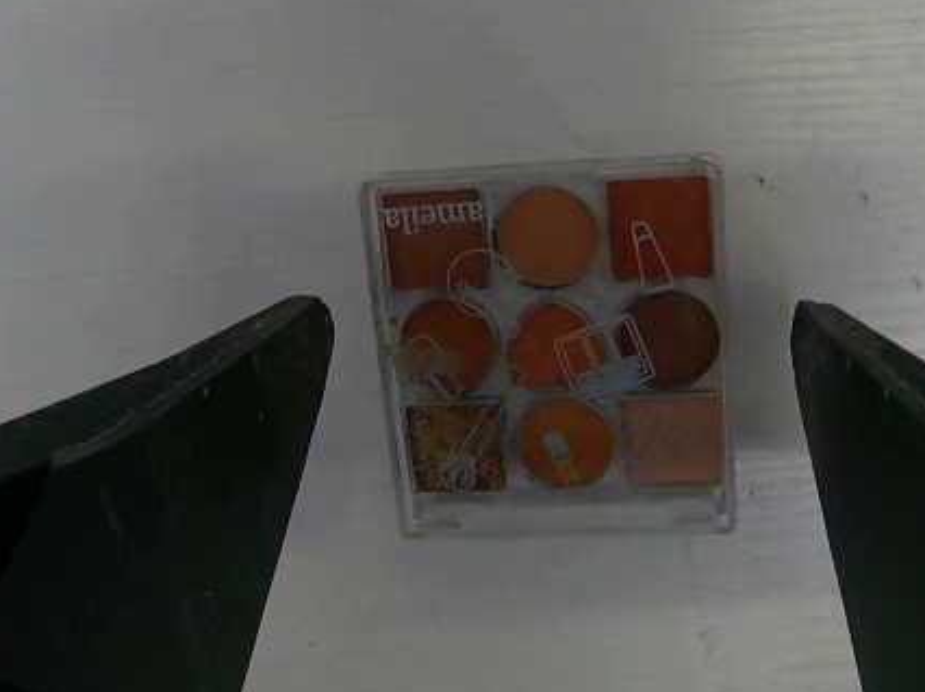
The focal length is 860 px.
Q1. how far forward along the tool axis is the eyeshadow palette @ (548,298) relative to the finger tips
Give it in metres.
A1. 0.009 m

